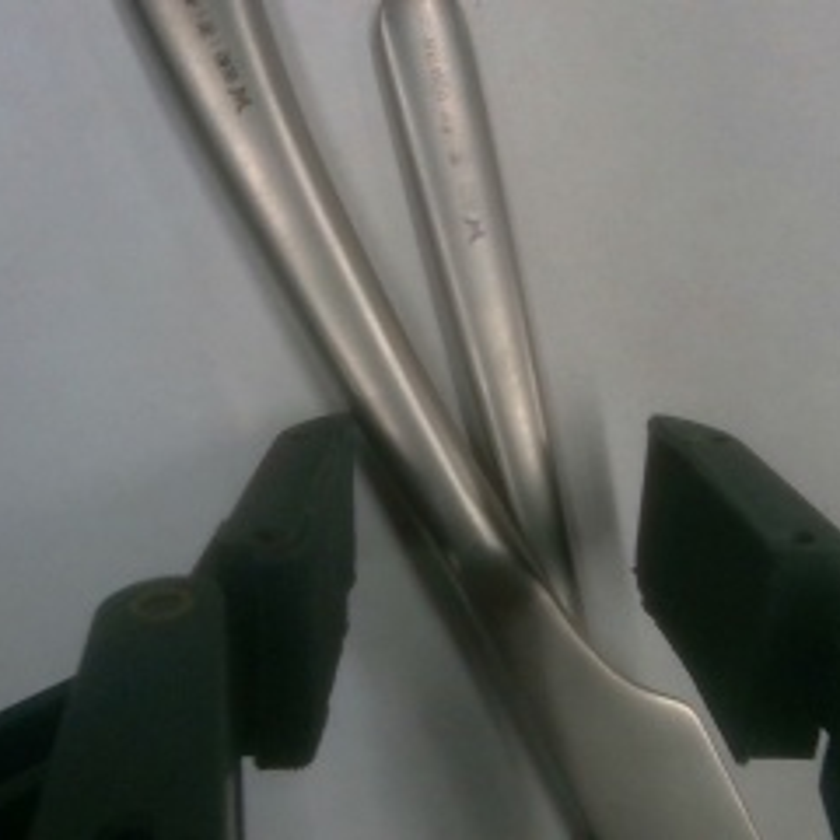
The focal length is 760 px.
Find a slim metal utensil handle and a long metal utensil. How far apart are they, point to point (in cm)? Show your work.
Slim metal utensil handle: at (470, 197), depth ≈ 11.1 cm
Long metal utensil: at (617, 743), depth ≈ 10.4 cm
Difference in the image plane ≈ 7.9 cm
Depth difference = 11.1 − 10.4 = 0.7 cm
Straight-line distance = √(difference in the image plane² + depth difference²) = √(7.9² + 0.7²) = 7.9 cm
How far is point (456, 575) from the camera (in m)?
0.11
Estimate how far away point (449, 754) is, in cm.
11.3
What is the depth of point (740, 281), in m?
0.12
